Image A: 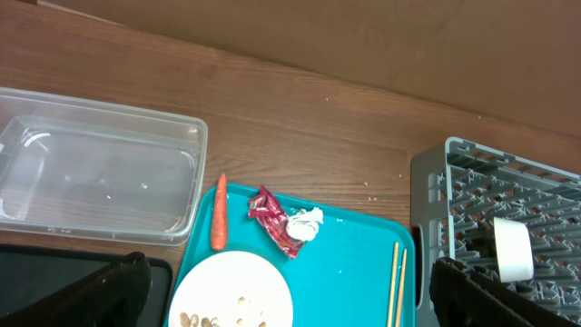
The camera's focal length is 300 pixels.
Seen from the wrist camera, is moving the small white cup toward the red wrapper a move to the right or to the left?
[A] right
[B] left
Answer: [B] left
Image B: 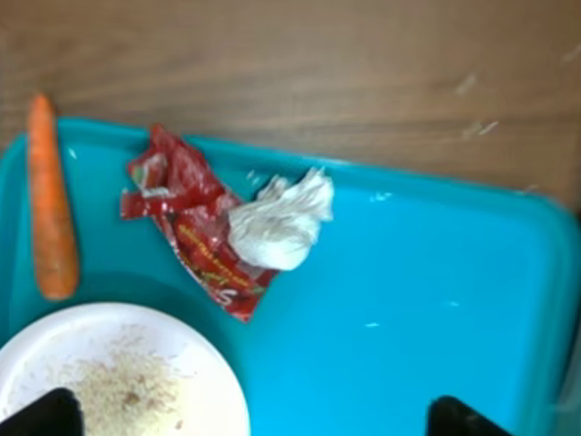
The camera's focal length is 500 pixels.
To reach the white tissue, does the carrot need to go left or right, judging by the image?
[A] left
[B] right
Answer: [B] right
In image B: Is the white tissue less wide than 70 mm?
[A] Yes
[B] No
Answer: [A] Yes
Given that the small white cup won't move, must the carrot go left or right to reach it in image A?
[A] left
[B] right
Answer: [B] right
